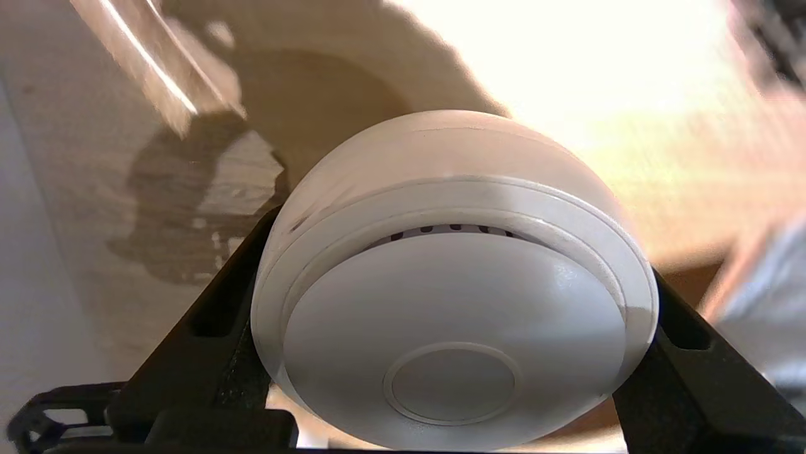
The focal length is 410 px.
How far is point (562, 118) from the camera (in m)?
0.156
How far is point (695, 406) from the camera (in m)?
0.070
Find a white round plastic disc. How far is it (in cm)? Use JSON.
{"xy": [454, 339], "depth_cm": 7.6}
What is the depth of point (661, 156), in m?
0.168
